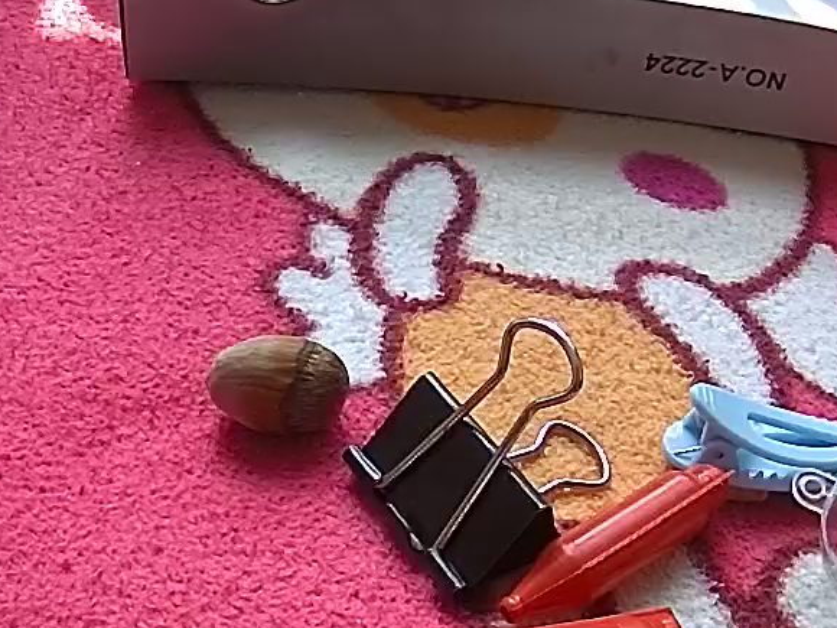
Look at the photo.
**Question:** Does nudging the blue hair clip at 769,439 on its left side, as the camera sees it, move it closer or farther, relative to the black binder clip at 452,474?
**Answer:** farther

**Question:** Suppose an object were set at the exact midpoint of the blue hair clip at 769,439 and the acorn. Would it show up left of the blue hair clip at 769,439 in the image?
**Answer:** yes

**Question:** If you average the pixel positions of the acorn and the black binder clip at 452,474, is the result to the left or right of the black binder clip at 452,474?
**Answer:** left

